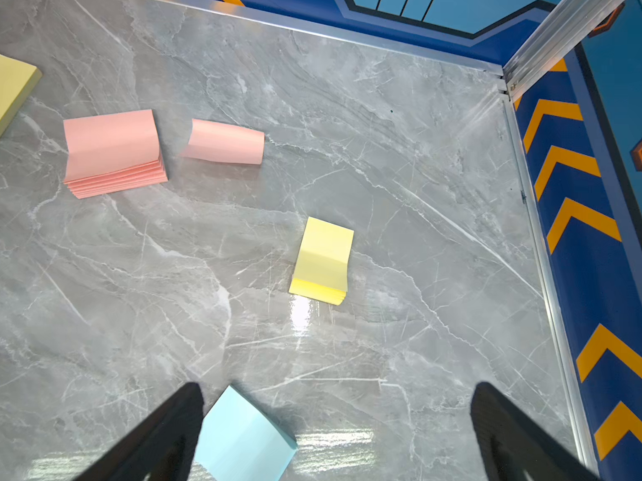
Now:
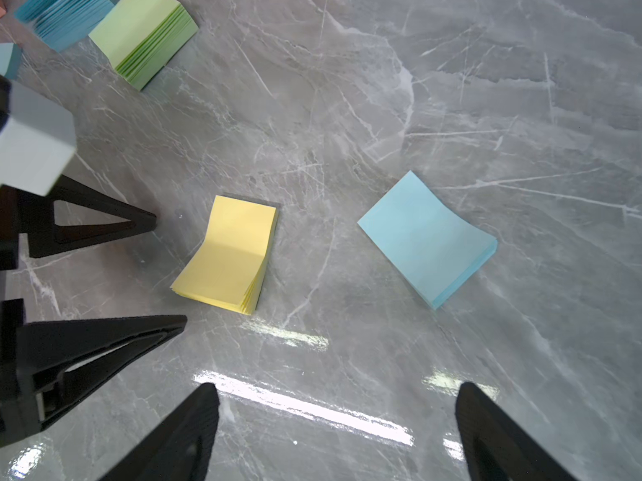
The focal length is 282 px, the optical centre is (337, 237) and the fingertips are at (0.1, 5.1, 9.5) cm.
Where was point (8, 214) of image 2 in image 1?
out of view
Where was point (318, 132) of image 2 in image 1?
[140, 355]
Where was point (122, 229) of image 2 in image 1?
out of view
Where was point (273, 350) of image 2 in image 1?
out of view
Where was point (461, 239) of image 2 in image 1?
[274, 443]
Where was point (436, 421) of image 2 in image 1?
out of view
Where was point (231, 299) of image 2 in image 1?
out of view
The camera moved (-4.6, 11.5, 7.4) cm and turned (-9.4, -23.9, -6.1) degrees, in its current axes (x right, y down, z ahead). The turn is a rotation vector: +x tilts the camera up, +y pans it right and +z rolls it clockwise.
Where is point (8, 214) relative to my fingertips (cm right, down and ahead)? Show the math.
Match in image 1: out of view, so can't triangulate
Depth by eye ≈ 14.6 cm
Right of the camera = (x - centre x) × depth / focal length = (8 - 337) × 14.6 / 282 = -17.0 cm
Down from the camera = (y - centre y) × depth / focal length = (214 - 237) × 14.6 / 282 = -1.2 cm
Offset = (right, down, depth) - fingertips = (-17.0, -1.2, 14.6) - (0.1, 5.1, 9.5) = (-17.1, -6.3, 5.1) cm
If I closed now, would that point be between the fingertips? no
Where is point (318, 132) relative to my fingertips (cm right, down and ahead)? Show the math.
Match in image 1: (140, 355)
Lens distortion: small, but non-square pixels can throw off triangulation
Depth by eye ≈ 22.5 cm
Right of the camera ≈ -1.5 cm
Down from the camera ≈ -7.8 cm
Offset = (right, down, depth) - fingertips = (-1.5, -7.8, 22.5) - (0.1, 5.1, 9.5) = (-1.6, -12.9, 13.0) cm
If I closed now, would that point be between the fingertips? no
